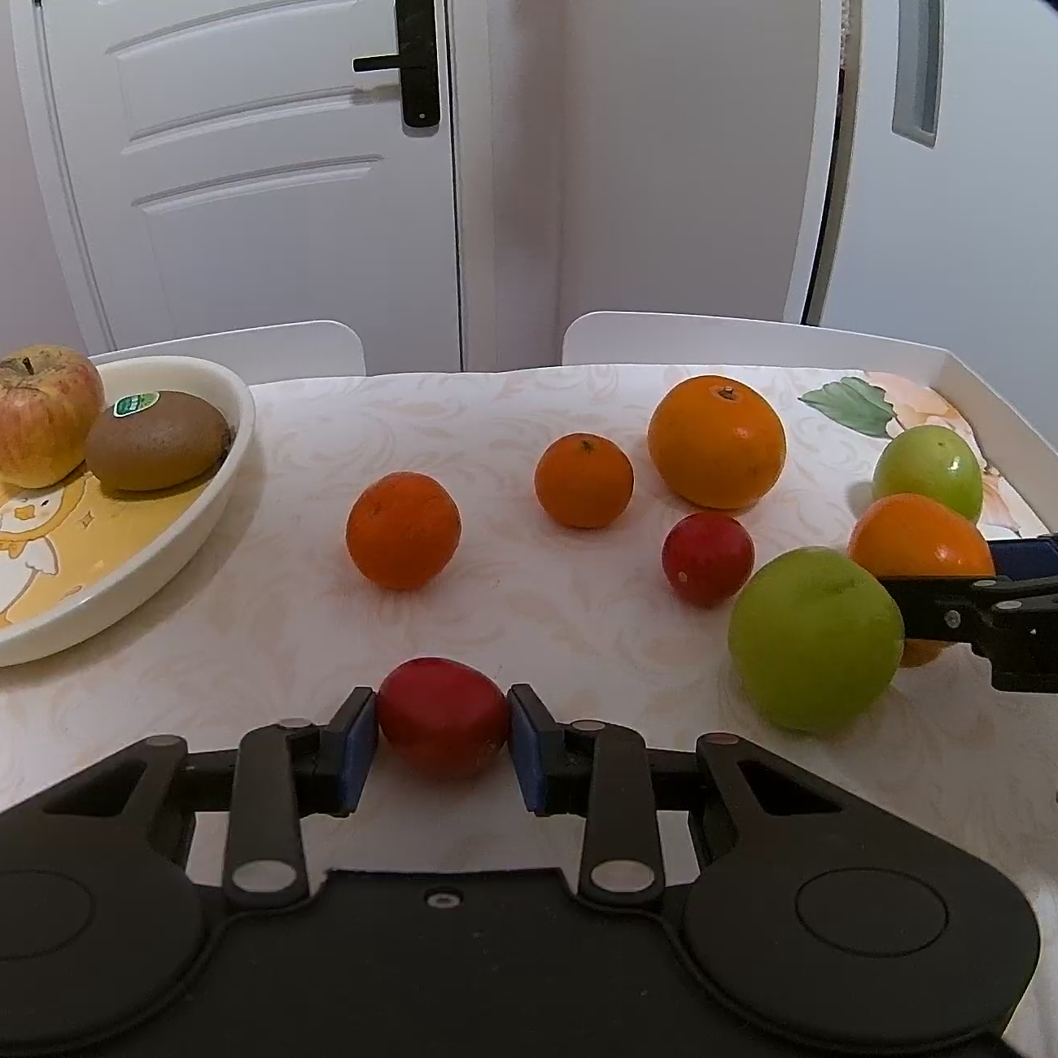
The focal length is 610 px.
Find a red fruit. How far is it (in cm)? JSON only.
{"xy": [445, 718], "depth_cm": 13.8}
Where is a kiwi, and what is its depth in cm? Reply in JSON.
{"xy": [147, 442], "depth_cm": 22.0}
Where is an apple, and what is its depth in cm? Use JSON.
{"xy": [34, 405], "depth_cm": 21.4}
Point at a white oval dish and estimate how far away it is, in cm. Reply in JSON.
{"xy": [102, 604], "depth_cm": 16.9}
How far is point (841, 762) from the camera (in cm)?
14.7
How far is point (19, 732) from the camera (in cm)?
16.3
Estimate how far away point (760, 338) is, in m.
0.290
